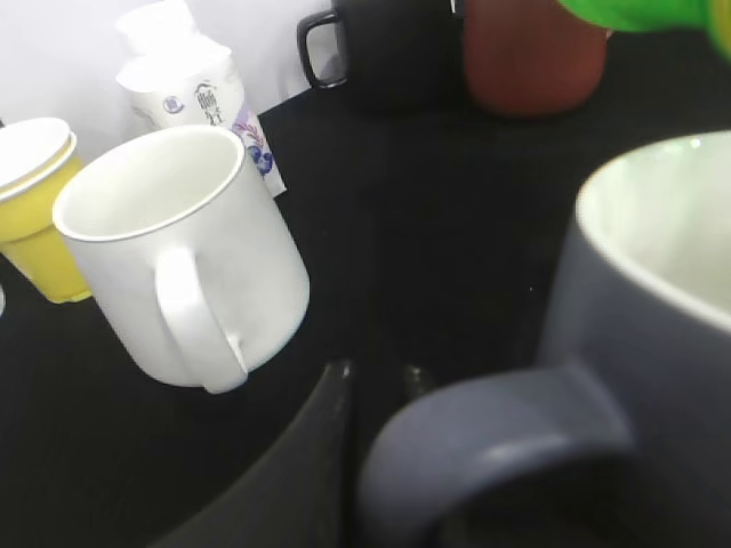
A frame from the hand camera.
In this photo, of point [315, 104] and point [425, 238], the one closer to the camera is point [425, 238].
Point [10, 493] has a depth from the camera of twenty-three centimetres.
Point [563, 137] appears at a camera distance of thirty-three centimetres.
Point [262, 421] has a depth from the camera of twenty-three centimetres.
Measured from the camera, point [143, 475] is twenty-two centimetres away.
